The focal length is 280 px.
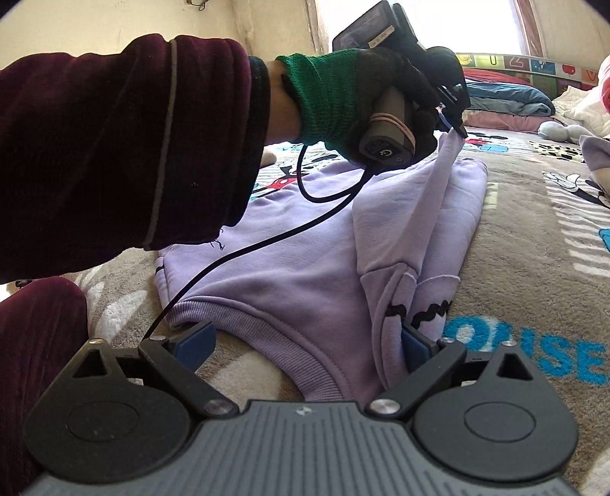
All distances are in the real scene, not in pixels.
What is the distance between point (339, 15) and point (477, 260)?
2047mm

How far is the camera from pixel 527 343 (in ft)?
0.396

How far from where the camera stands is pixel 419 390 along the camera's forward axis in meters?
0.062

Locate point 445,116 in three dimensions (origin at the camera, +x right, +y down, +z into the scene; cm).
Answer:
(16.2, -15.8, 26.1)

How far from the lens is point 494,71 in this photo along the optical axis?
1048mm

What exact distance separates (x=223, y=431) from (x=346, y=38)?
31.7cm

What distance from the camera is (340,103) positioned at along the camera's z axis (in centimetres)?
15.8

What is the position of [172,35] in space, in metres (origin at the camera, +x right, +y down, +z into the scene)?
(-0.989, -1.712, 1.516)

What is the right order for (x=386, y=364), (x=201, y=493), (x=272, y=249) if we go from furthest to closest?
(x=272, y=249) → (x=386, y=364) → (x=201, y=493)

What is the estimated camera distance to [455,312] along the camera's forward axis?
158 mm

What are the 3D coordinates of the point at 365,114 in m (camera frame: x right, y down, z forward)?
(0.042, -0.094, 0.166)

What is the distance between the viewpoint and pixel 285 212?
0.322m

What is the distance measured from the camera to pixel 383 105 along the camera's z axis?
16.9 cm

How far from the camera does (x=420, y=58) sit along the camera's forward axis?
0.195 m

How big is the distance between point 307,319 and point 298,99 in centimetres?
13.5

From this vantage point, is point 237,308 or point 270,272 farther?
point 270,272

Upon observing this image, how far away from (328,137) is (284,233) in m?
0.117

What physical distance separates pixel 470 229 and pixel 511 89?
1.219 m

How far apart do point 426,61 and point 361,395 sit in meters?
0.273

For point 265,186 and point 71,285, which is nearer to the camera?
point 71,285

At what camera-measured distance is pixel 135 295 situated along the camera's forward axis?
0.261 meters

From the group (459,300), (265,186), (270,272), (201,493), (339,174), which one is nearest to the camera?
(201,493)

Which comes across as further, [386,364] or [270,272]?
[270,272]
